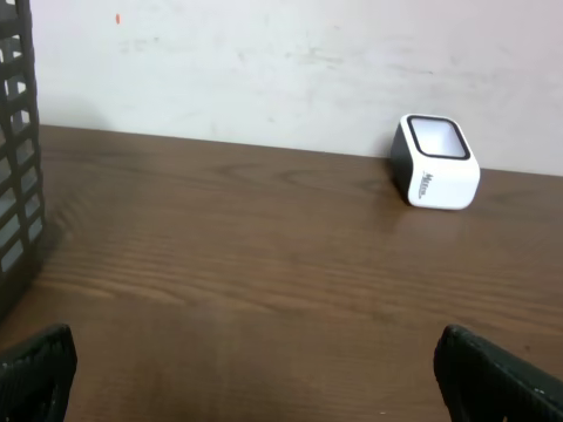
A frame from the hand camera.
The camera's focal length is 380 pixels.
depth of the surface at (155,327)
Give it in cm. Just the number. 29.1
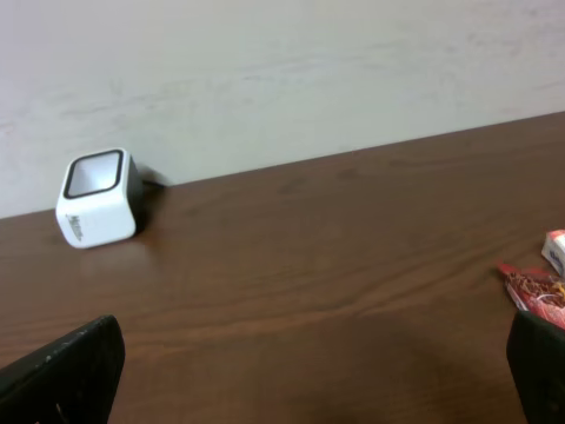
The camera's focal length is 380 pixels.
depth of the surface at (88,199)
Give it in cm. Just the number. 47.3
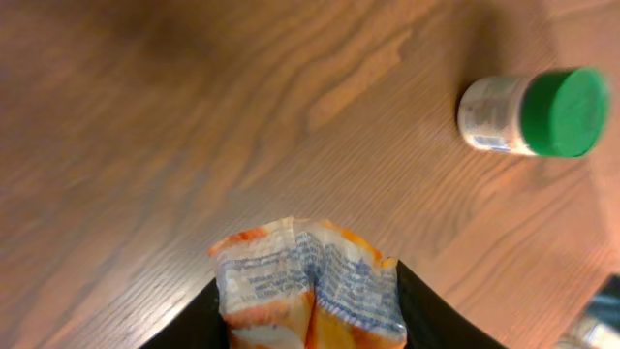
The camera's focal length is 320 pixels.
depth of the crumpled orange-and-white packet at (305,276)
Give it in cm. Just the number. 7.2
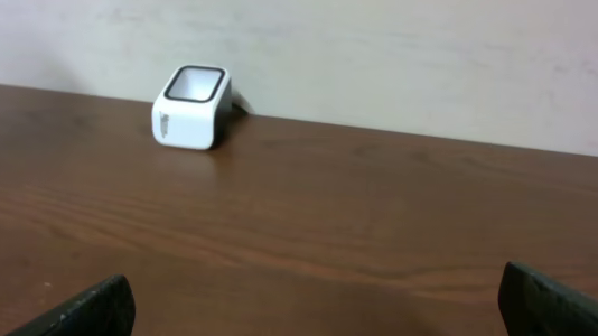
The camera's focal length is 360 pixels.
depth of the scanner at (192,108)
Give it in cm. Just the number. 47.6
